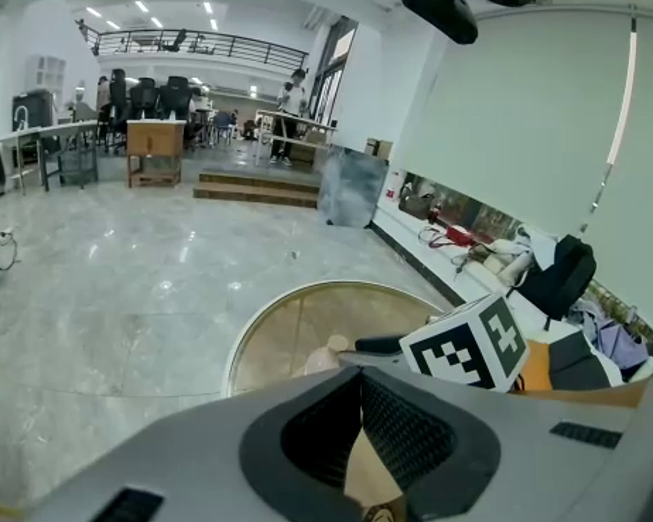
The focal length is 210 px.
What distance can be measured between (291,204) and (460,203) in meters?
1.805

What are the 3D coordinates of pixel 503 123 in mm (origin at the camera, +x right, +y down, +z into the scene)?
(1286, -1047, 1095)

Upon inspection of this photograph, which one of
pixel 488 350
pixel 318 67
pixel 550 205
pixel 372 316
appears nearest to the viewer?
pixel 488 350

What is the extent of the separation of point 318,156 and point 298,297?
11.997 feet

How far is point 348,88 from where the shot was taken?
2.891 meters

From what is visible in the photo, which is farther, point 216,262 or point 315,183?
point 315,183

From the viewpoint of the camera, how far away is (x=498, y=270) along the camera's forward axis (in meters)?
1.054

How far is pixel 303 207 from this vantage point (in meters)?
2.520

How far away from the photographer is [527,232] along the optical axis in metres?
0.897

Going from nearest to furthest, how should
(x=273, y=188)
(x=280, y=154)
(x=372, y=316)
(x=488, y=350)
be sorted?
(x=488, y=350) → (x=372, y=316) → (x=273, y=188) → (x=280, y=154)

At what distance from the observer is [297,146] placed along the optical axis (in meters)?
3.645

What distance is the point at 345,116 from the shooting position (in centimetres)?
296.3

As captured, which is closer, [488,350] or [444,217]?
[488,350]

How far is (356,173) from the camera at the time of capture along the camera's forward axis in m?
2.001

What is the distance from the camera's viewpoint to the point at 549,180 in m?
0.874

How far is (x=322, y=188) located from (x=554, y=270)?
2.216m

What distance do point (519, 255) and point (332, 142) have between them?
128.76 inches

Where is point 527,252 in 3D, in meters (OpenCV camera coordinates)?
(1.106, -0.049, 0.873)

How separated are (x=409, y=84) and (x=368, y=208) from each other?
56.53 inches

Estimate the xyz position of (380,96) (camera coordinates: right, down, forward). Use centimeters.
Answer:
(60.8, -201.3, 216.2)

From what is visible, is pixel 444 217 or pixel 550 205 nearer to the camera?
pixel 550 205

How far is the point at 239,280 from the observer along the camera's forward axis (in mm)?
1177

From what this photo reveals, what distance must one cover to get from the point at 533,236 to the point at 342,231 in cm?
164.0
